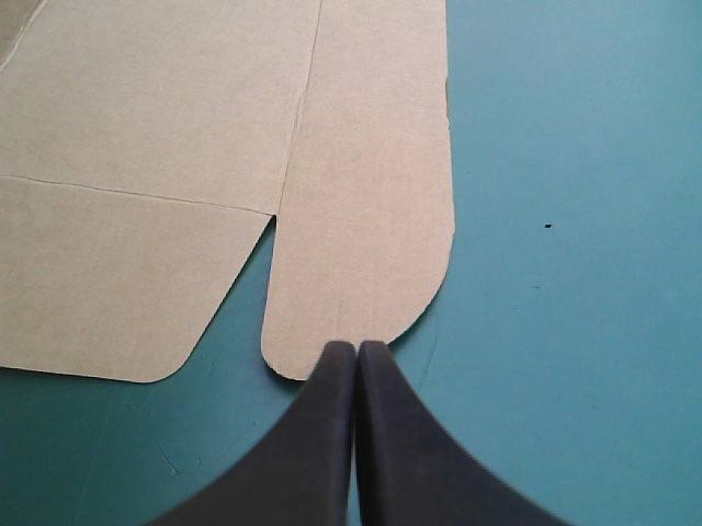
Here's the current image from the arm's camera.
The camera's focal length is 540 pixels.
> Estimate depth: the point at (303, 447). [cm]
Around 7.7 centimetres.
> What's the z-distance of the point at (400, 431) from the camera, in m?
Maybe 0.082 metres.
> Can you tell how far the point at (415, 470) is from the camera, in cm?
7.2 centimetres or so.
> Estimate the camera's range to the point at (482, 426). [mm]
Estimated at 208 millimetres.
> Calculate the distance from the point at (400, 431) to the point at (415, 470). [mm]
Best guess: 11 millimetres.
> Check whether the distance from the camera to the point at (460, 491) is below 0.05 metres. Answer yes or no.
No
